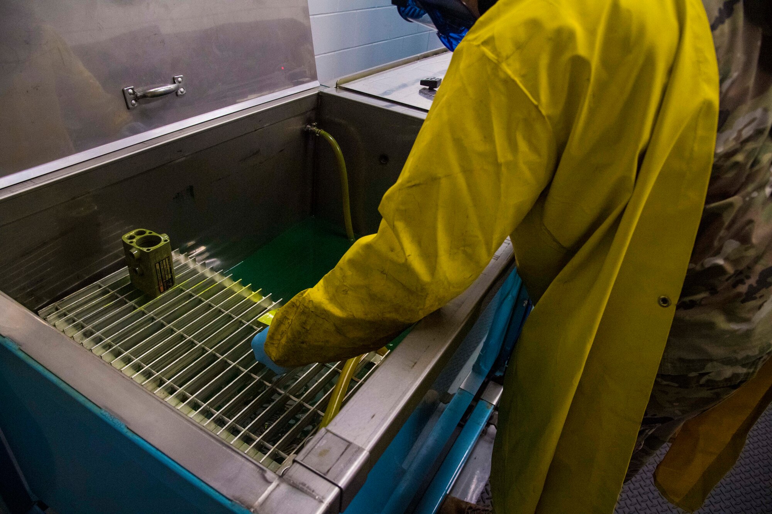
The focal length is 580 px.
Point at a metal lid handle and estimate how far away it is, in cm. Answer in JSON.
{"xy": [152, 92], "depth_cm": 142.3}
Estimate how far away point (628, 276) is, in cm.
93.9
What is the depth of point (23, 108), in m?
1.22
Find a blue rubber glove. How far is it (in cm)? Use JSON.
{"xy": [264, 356], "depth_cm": 126.2}
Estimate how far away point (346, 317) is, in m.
0.99
